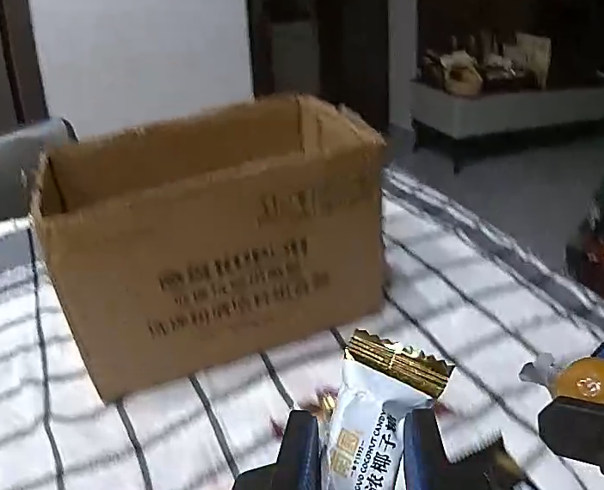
Work out how far the point at (177, 66) is from the camera's viewpoint.
[A] 1.41 m
[B] 4.58 m
[C] 2.09 m
[D] 3.09 m
[A]
What's the distance from my viewpoint to the white coconut candy located at (366, 465)?
[A] 0.11 m
[B] 0.16 m
[C] 0.22 m
[A]
Looking at this photo, what's the depth of the point at (520, 182)?
[A] 2.35 m
[B] 7.99 m
[C] 4.33 m
[D] 1.27 m
[A]
Estimate the true distance between the point at (175, 88) and the white coconut candy located at (366, 465).
[A] 1.46 m
[B] 2.26 m
[A]
